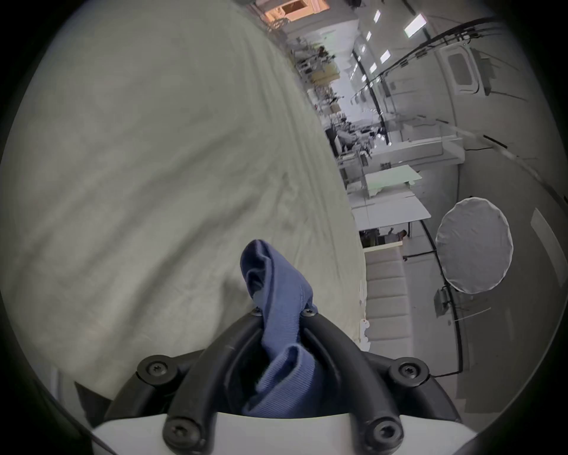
Prompt: From where this photo was taken, how far away is point (213, 254)? A rough figure will do.
Response: 124 mm.

Prompt: how far is it point (157, 264) to point (382, 316)
A rough figure will do.
Response: 1281 mm.

Prompt: From where the camera stands, is point (382, 316) or point (376, 178) closer?
Response: Point (382, 316).

Prompt: How far away does point (157, 264) sit from the point where this was shot? A rough figure will do.
Response: 83 mm.

Prompt: Does point (241, 147) lie beyond 90 mm of the camera? Write 1 for yes and 0 for no.
Response: 1

Prompt: Compute the depth of point (365, 306) in camera coordinates. A rough figure will do.
Response: 1056 mm.

Prompt: In three-dimensional space, how far apart are point (376, 178) and point (241, 147)? A rough figure will do.
Response: 4603 mm.

Prompt: Depth to point (395, 177), please. A rough figure will do.
Response: 3560 mm.

